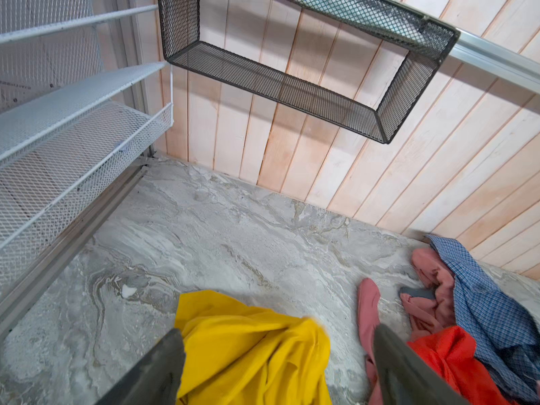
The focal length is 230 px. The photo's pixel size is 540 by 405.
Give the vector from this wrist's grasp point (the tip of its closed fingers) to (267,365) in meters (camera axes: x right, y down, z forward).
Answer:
(-0.005, 0.138, 0.187)

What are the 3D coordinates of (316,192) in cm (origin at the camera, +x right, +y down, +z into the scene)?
(12.3, -2.2, 59.2)

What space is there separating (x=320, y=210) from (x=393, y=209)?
0.196 metres

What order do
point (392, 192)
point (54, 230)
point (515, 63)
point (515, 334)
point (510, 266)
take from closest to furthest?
point (54, 230)
point (515, 63)
point (515, 334)
point (392, 192)
point (510, 266)

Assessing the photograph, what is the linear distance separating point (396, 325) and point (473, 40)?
0.455 metres

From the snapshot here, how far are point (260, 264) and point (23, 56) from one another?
0.421m

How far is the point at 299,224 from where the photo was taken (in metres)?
0.529

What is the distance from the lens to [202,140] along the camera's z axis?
55.9cm

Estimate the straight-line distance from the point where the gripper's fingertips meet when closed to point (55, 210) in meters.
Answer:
0.292

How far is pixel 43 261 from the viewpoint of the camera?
0.363m

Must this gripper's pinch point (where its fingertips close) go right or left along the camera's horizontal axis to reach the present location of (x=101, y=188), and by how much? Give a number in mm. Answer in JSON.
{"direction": "left", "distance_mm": 229}

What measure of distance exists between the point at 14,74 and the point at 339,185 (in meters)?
0.564

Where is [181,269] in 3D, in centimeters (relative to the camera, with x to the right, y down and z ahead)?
(-15.3, 11.0, 40.0)

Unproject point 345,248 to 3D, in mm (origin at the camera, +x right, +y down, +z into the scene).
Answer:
(176, 101, 514)

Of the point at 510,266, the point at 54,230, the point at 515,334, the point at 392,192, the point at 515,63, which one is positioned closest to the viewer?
the point at 54,230

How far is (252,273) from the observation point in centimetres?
42.4

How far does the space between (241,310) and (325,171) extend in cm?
35.0

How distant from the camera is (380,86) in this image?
1.382ft

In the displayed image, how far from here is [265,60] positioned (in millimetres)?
426

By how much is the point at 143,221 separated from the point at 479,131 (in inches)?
26.56

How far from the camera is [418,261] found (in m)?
0.496

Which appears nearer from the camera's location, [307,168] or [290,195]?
[307,168]

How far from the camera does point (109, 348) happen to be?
31.0 cm

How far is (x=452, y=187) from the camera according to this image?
513mm

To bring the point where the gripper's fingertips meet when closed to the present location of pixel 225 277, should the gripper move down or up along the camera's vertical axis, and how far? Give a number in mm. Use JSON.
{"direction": "down", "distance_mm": 73}

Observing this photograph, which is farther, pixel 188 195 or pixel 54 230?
pixel 188 195

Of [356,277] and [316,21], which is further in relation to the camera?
[356,277]
